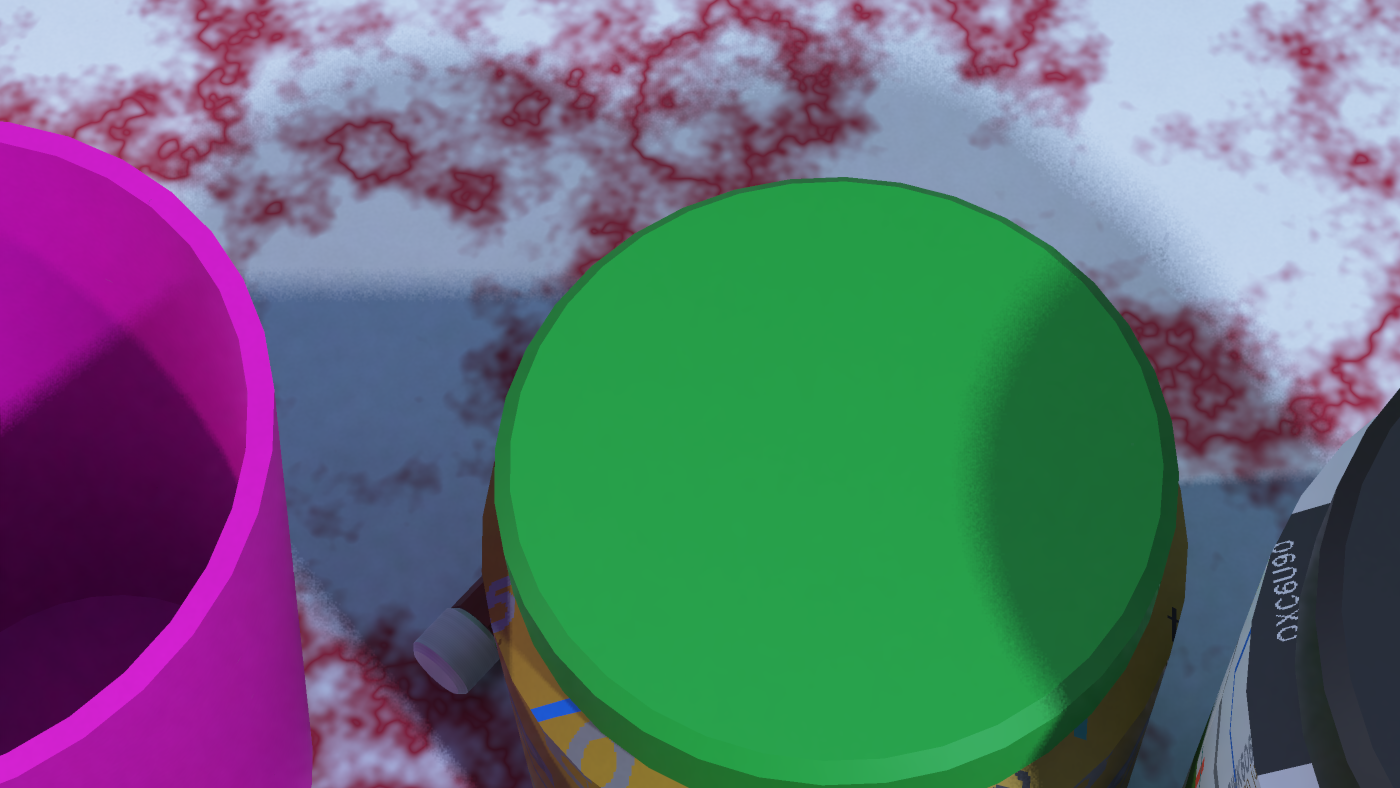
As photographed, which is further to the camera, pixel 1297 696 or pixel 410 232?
pixel 410 232

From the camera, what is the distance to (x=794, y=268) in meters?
0.301

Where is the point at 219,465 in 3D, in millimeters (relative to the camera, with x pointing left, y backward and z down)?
(64, -338, 9)

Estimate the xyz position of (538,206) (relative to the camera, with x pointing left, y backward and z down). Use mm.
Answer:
(27, -423, -31)

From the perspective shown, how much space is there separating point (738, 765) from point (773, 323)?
5.4 cm

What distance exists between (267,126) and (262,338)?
0.497 ft

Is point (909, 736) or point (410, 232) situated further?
point (410, 232)

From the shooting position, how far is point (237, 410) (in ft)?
1.024

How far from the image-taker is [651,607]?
0.920ft

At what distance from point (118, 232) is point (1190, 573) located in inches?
6.76

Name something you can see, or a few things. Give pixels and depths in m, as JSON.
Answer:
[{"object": "jar", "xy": [834, 507], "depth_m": 0.286}]

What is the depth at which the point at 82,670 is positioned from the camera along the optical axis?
38.1 cm

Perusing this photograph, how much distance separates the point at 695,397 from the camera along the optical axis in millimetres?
293

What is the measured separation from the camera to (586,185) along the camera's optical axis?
425 mm

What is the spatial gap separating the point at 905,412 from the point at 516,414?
0.045 metres

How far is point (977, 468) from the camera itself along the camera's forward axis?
0.287m

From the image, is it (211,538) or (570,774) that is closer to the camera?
(570,774)

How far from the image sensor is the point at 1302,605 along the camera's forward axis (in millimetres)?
243
